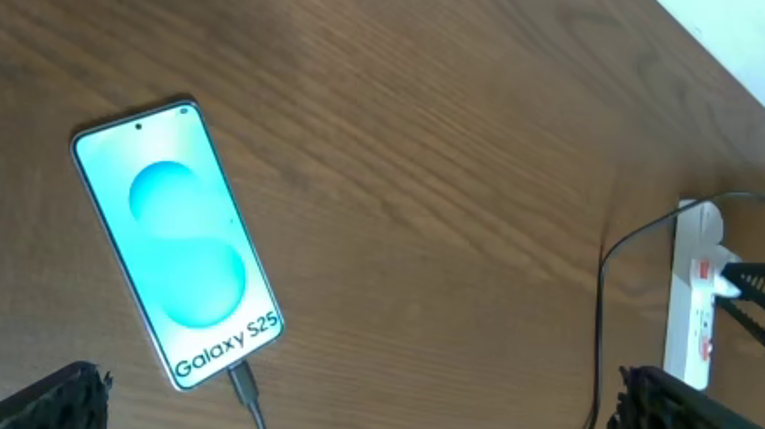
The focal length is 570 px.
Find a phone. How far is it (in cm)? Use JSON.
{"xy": [144, 158], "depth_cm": 29.5}
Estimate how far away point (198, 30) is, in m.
0.325
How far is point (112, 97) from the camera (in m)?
0.295
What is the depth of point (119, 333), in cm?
29.1
